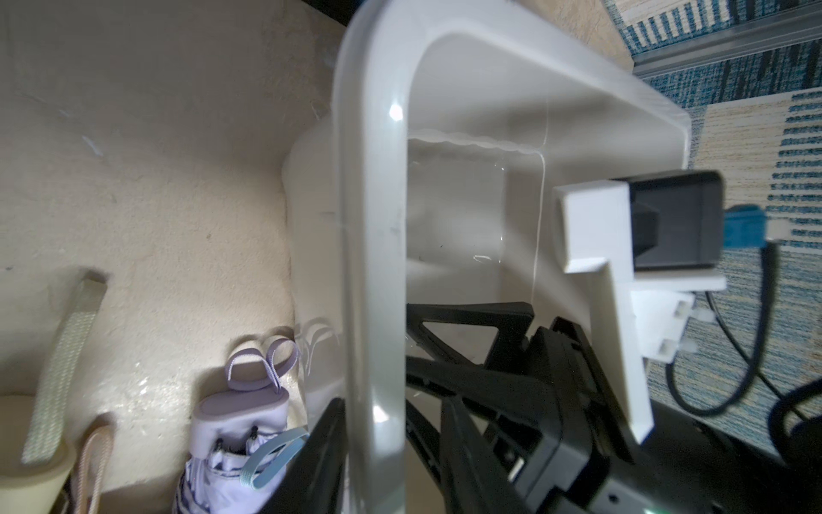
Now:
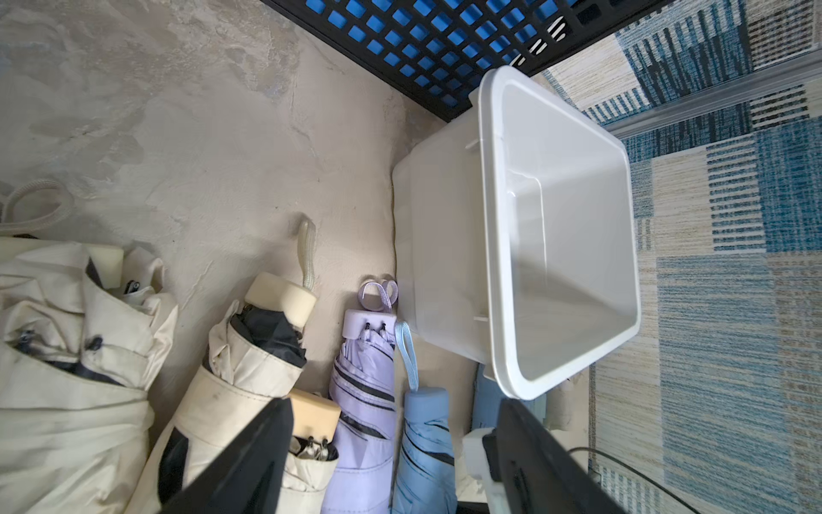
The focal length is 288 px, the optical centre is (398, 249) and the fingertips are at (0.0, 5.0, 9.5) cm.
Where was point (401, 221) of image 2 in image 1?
[296, 254]
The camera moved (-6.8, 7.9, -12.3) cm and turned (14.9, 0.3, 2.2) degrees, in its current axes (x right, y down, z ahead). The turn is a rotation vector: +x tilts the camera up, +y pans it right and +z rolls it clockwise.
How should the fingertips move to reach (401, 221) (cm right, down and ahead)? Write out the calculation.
Match in image 1: (296, 254)
Lens distortion: small
Without the rotation = (296, 254) rotated by (-14.9, -0.3, -2.2) degrees = (292, 335)
Parallax in y = 335 - 221 = 114 px
Pixels from centre = 335 - 249 = 86 px
Depth = (focal length * move down - pixels from centre * move ahead) / parallax = (288 * 7.9 - 86 * (-12.3)) / 114 = (2275.2 - (-1057.8)) / 114 = 3333 / 114 = 29.2 cm
Right of the camera: about 0.4 cm
Down from the camera: about -2.7 cm
From the fingertips = (right, down, depth) - fingertips = (0.4, -2.7, 29.2) - (0.0, 5.0, 9.5) = (0.4, -7.7, 19.7) cm
Between the fingers? no
